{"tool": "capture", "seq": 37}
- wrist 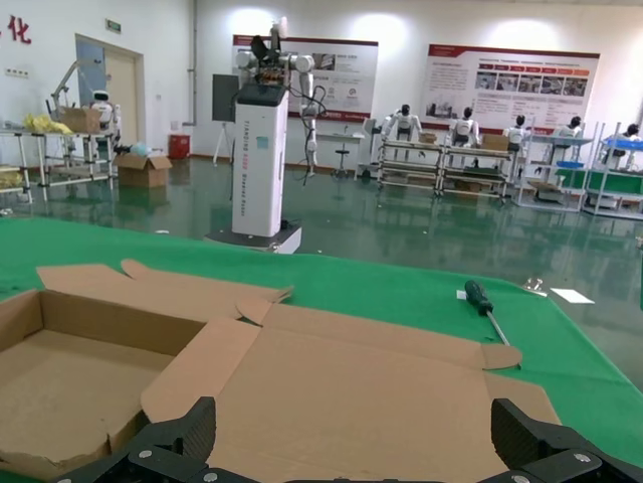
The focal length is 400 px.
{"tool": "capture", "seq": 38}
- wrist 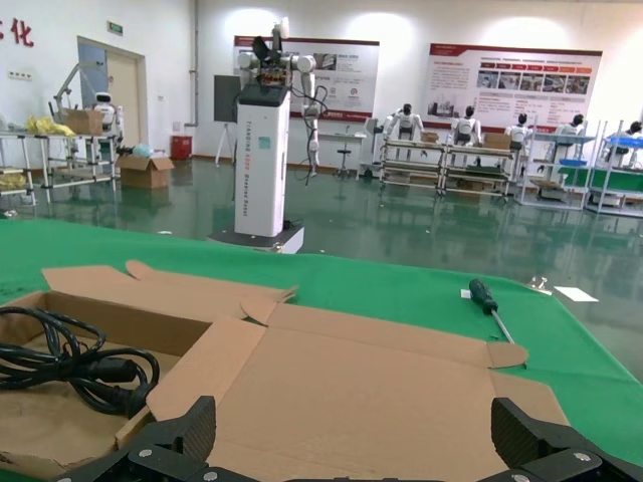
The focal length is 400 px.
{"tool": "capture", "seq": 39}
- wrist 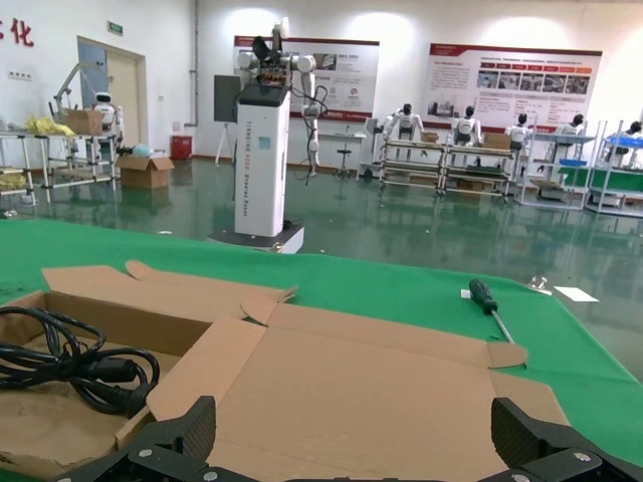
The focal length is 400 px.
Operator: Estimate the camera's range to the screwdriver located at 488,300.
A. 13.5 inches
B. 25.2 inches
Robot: B
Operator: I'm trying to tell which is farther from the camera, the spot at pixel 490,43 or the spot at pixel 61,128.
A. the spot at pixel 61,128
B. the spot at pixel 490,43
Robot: B
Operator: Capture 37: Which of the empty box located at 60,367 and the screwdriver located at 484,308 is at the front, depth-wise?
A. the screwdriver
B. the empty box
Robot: B
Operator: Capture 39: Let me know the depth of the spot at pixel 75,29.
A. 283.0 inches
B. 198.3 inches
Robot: B
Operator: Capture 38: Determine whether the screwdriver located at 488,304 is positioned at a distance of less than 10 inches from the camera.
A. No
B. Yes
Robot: A
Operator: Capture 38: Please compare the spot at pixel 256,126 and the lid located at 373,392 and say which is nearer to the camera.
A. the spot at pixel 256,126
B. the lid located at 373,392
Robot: B
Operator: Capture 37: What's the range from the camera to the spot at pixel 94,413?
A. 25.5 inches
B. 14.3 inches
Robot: B
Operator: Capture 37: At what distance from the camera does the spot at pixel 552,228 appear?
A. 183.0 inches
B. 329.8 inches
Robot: A
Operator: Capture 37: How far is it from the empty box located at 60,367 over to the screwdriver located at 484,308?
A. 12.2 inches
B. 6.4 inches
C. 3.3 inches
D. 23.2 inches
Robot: D
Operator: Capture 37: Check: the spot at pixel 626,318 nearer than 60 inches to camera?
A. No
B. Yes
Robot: A
